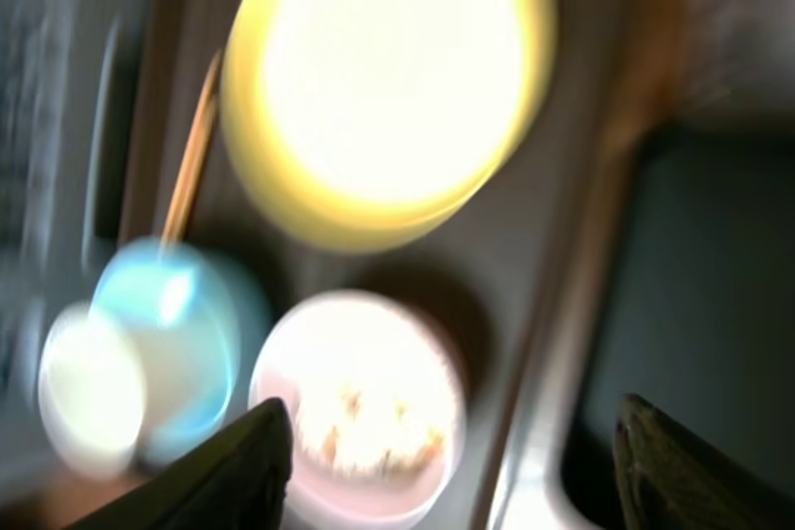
if the hand moves 10 inches straight ahead, does it still fall short of the brown tray seen at (474, 273)
Yes or no?
No
